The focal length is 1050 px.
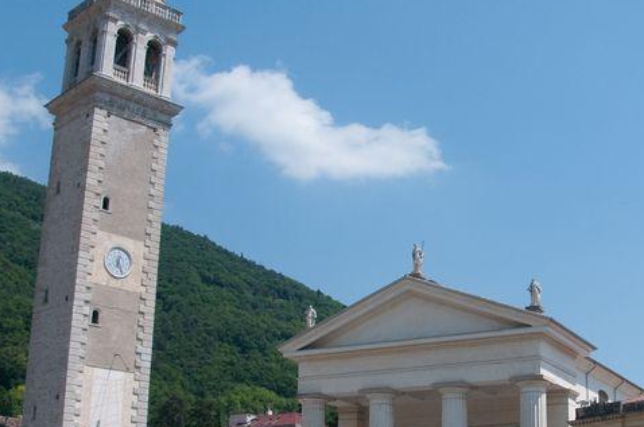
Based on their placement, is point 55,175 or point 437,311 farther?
point 55,175

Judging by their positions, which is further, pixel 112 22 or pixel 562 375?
pixel 112 22

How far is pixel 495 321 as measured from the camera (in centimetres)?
4990

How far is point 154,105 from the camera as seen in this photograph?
63.0m

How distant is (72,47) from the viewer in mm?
65805

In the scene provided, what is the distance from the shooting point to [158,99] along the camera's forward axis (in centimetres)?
6305

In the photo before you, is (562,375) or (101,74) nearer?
(562,375)

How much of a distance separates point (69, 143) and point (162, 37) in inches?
336

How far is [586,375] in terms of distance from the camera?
177 ft

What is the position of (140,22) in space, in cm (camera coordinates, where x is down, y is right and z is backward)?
(-1102, -1034, -6376)

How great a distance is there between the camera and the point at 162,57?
213 feet

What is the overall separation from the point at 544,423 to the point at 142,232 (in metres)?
25.8

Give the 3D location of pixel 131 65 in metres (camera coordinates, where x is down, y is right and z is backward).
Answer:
(-8.45, -10.81, -63.14)

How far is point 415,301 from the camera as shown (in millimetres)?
52909

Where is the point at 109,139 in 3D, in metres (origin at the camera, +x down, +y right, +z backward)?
(-4.04, -11.67, -60.94)

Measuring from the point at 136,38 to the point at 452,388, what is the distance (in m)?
28.4

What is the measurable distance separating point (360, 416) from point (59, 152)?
2315 centimetres

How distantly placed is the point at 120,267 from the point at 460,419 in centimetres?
2139

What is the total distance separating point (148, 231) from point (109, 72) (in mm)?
9169

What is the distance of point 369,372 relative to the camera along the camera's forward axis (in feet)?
174

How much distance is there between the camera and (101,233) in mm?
59235
